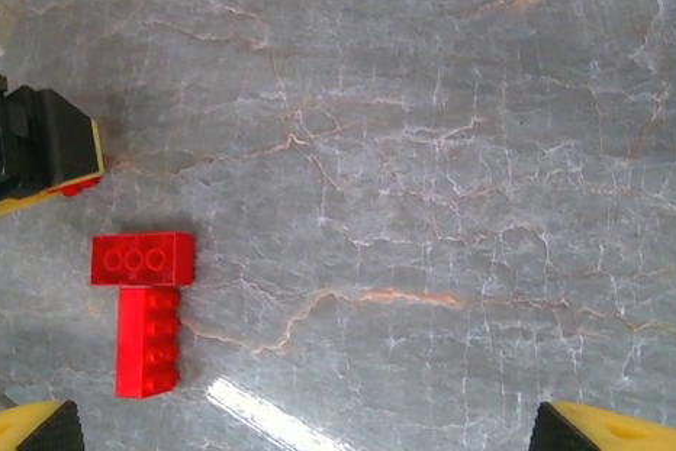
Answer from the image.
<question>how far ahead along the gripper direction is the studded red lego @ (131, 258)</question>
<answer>23.4 cm forward.</answer>
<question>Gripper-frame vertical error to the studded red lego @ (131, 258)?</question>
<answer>Shift 10.6 cm down.</answer>
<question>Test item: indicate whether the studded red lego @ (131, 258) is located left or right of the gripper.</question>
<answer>I'd say left.</answer>
